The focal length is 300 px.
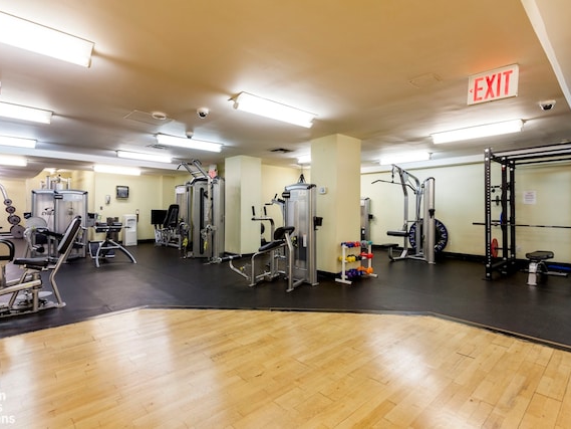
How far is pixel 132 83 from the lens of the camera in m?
3.23

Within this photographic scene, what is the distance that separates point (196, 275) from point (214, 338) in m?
2.83

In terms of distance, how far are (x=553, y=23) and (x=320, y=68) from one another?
1.90 m

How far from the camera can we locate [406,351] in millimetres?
2572

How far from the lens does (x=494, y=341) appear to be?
2.75 meters

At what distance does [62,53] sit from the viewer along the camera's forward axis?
95.4 inches

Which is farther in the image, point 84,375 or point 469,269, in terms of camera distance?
point 469,269

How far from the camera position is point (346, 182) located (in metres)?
5.36

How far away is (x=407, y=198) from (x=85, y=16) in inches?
292

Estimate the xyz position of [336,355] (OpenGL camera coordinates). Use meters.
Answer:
(0.44, -1.19, -2.52)

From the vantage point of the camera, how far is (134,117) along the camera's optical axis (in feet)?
14.3

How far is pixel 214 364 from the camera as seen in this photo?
2381mm

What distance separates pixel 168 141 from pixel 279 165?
4.02 meters

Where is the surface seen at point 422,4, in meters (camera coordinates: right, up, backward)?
(0.90, 1.37, -1.92)

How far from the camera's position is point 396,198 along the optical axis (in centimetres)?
878

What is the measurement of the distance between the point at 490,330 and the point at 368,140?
374cm

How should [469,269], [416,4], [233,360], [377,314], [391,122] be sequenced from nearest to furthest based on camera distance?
1. [416,4]
2. [233,360]
3. [377,314]
4. [391,122]
5. [469,269]

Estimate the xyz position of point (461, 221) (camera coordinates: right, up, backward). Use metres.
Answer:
(4.47, -0.18, -7.48)

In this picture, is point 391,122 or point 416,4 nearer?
point 416,4

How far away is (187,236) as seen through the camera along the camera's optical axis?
7907mm

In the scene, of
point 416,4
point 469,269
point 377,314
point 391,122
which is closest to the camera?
point 416,4

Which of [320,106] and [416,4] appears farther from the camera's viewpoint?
[320,106]

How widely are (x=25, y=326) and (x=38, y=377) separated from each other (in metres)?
1.31
